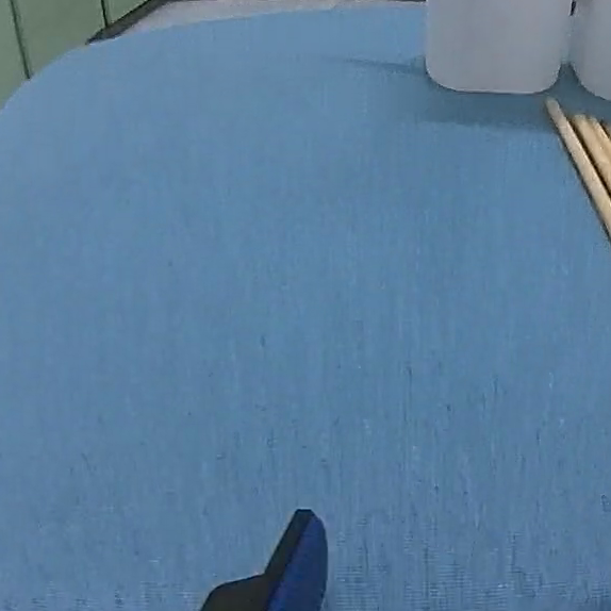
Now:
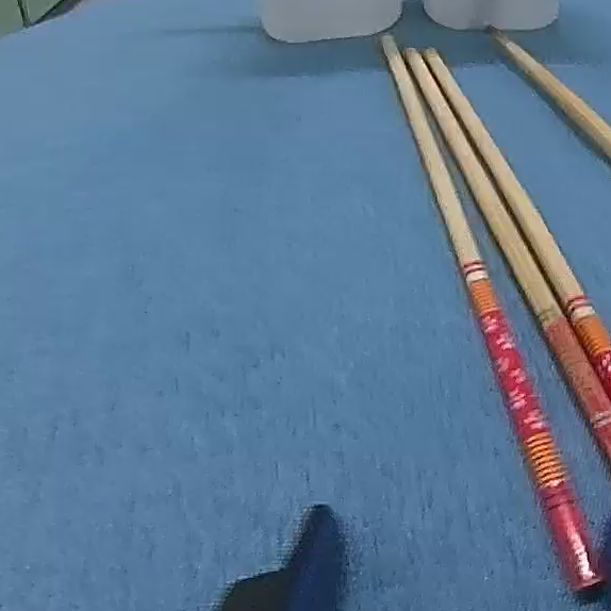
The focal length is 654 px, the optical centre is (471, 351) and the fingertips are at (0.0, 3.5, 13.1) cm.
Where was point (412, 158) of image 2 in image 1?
[588, 223]
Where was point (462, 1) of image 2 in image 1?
out of view
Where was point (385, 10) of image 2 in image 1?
[547, 72]
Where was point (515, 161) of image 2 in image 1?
out of view
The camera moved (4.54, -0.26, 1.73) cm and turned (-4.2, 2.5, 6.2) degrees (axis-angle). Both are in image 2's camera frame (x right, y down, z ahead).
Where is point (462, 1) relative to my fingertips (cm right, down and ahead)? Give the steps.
Match in image 1: out of view, so can't triangulate
Estimated depth ≈ 26.4 cm
Right of the camera ≈ -0.4 cm
Down from the camera ≈ -15.7 cm
From the fingertips = (right, down, depth) - fingertips = (-0.4, -15.7, 26.4) - (0.0, 3.5, 13.1) = (-0.4, -19.2, 13.3) cm
Is that point where the fingertips would close? no
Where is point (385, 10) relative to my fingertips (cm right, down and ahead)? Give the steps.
Match in image 1: (547, 72)
Lens distortion: too large to triangulate
Estimated depth ≈ 26.2 cm
Right of the camera ≈ -3.8 cm
Down from the camera ≈ -15.2 cm
From the fingertips = (right, down, depth) - fingertips = (-3.8, -15.2, 26.2) - (0.0, 3.5, 13.1) = (-3.8, -18.7, 13.1) cm
Is that point where the fingertips would close? no
